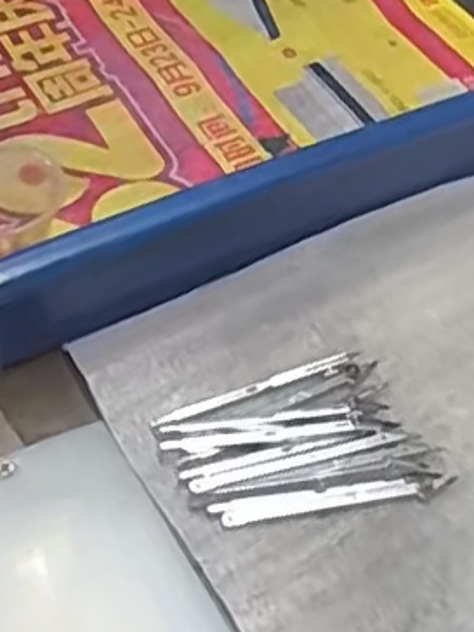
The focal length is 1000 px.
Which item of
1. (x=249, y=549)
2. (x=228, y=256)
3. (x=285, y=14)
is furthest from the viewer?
(x=285, y=14)

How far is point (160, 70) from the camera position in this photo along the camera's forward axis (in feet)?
1.762

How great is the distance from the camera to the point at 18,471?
0.385m

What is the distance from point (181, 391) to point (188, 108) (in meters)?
0.174

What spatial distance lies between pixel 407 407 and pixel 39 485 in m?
0.155

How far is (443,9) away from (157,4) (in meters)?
0.170

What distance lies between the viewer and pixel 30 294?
0.369 m

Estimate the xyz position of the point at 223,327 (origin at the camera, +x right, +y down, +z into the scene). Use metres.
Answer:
(-0.006, 0.004, 0.429)

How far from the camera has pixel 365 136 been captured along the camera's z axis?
16.42 inches

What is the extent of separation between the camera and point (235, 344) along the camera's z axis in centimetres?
42.8

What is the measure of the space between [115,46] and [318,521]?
11.72 inches

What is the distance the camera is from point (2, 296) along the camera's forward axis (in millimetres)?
362

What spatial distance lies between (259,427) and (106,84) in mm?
221

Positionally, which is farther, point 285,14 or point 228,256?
point 285,14

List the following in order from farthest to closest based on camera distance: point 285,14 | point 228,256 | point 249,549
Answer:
point 285,14 → point 228,256 → point 249,549

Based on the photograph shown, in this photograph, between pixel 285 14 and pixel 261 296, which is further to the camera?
pixel 285 14

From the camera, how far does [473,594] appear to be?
1.240 feet

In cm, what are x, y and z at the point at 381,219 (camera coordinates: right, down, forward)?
(6.8, -4.6, 47.5)

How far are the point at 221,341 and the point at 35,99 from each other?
182 millimetres

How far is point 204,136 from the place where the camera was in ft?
1.670

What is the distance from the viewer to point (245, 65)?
0.540 meters

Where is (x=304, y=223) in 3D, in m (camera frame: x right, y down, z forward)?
(0.030, -0.042, 0.446)
